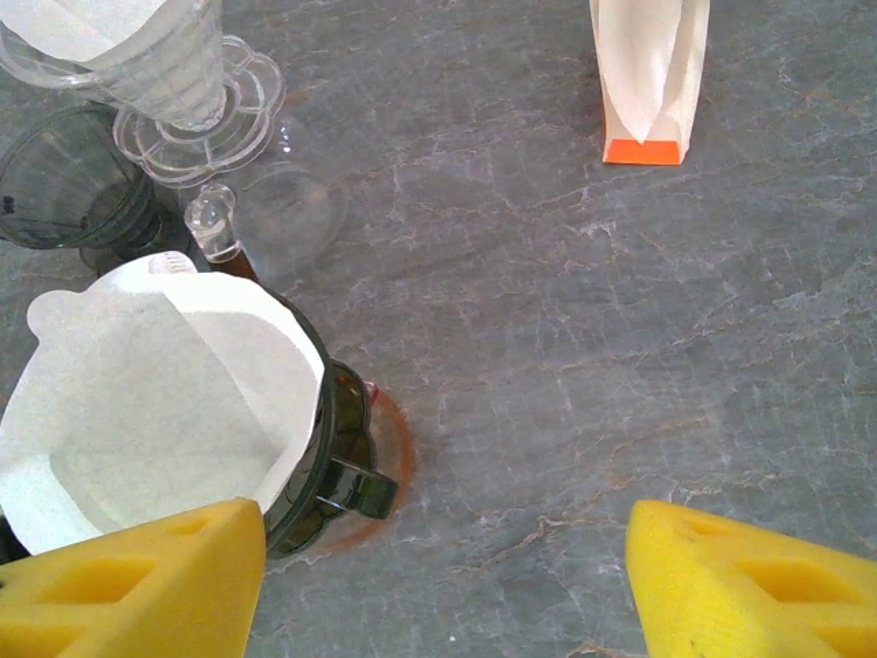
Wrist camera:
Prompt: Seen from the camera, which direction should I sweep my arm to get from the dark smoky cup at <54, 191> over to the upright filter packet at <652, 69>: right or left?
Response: right

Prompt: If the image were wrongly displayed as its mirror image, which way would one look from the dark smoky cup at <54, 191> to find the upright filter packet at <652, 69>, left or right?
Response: left

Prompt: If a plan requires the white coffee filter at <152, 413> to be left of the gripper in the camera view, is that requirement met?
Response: yes

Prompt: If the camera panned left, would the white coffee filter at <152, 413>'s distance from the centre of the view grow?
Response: no

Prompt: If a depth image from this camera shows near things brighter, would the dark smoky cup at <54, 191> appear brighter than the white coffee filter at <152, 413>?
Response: no

